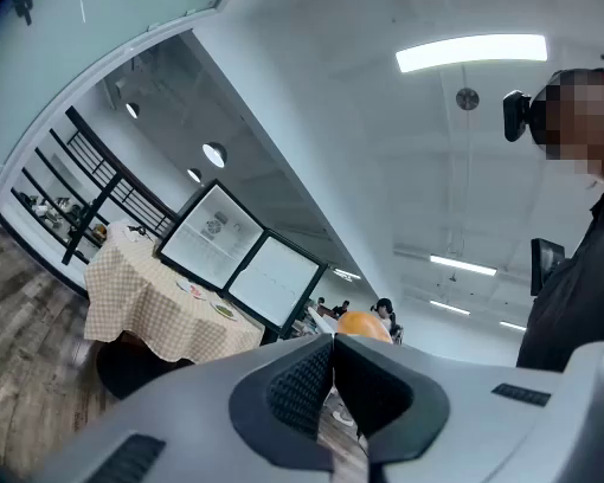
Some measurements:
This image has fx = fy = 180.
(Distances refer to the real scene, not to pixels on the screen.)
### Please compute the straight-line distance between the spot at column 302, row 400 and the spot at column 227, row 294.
39.4 in

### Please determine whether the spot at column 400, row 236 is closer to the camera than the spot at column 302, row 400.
no

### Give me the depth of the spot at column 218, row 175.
191.7 in

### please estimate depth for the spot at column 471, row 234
105.3 in

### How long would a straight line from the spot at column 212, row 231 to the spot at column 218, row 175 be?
179.4 in

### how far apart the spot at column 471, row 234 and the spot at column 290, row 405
170.4 in

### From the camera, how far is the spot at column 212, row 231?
44.1 in

